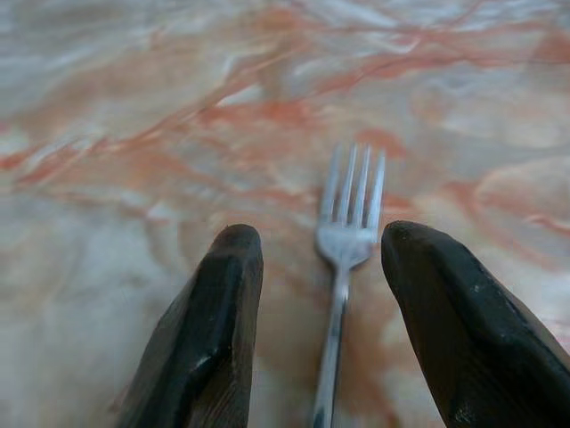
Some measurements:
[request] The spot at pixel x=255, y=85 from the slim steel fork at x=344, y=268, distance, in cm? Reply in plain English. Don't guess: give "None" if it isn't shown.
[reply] They're about 13.2 cm apart.
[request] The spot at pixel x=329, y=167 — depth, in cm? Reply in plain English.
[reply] It's about 16.5 cm away.
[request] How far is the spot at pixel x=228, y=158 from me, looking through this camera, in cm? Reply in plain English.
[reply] It's about 17.1 cm away.
